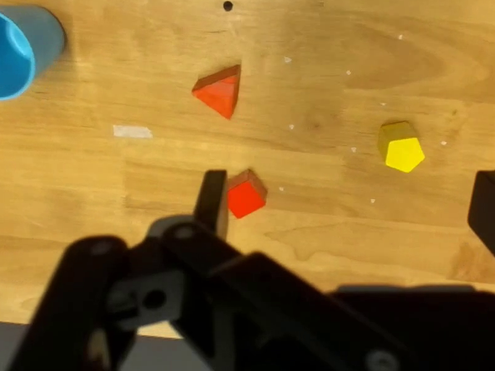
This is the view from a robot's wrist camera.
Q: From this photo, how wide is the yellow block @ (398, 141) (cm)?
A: Around 4.0 centimeters across.
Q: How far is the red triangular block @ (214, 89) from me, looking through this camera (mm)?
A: The red triangular block @ (214, 89) sits about 450 millimeters away.
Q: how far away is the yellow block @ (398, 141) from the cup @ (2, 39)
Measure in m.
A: Best guess: 0.415 meters.
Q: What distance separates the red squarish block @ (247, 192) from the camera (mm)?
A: Roughly 511 millimeters from the viewpoint.
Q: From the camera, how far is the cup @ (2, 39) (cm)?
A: Depth: 45.7 centimeters.
